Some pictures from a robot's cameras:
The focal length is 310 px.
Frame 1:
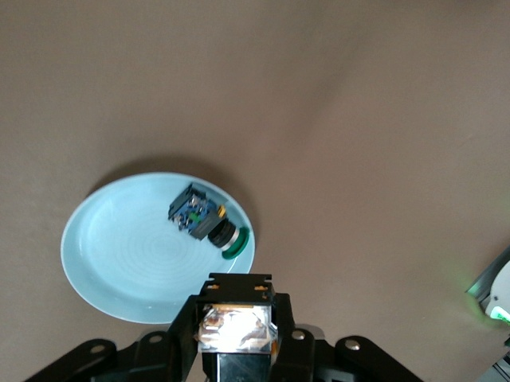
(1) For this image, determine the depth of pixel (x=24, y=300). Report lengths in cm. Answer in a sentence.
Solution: The z-distance from the camera to pixel (x=24, y=300) is 32.0 cm.
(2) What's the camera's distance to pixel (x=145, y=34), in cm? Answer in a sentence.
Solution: Pixel (x=145, y=34) lies at roughly 23.7 cm from the camera.
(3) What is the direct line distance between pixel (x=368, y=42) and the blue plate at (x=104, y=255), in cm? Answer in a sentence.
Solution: As the crow flies, pixel (x=368, y=42) to the blue plate at (x=104, y=255) is 32.5 cm.
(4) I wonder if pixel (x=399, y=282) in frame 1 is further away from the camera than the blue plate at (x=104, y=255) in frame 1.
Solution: Yes.
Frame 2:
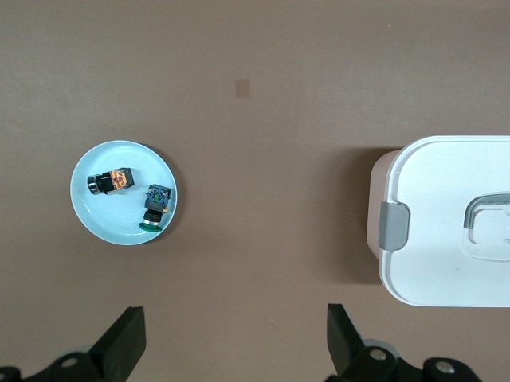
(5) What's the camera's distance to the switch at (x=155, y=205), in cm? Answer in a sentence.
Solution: The estimated depth of the switch at (x=155, y=205) from the camera is 52.4 cm.
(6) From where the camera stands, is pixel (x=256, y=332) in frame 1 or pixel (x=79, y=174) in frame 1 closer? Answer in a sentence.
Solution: Depth-wise, of pixel (x=256, y=332) in frame 1 and pixel (x=79, y=174) in frame 1, the nearer is pixel (x=256, y=332) in frame 1.
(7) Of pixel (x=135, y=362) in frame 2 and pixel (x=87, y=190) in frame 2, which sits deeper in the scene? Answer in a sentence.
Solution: Comparing pixel (x=135, y=362) in frame 2 with pixel (x=87, y=190) in frame 2, the object at greater depth is pixel (x=87, y=190) in frame 2.
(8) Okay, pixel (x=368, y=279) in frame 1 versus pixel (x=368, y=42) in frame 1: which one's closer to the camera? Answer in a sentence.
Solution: Out of pixel (x=368, y=279) in frame 1 and pixel (x=368, y=42) in frame 1, closest to the camera is pixel (x=368, y=42) in frame 1.
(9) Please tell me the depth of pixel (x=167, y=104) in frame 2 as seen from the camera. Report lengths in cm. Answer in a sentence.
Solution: Measured from the camera, pixel (x=167, y=104) in frame 2 is 53.0 cm away.
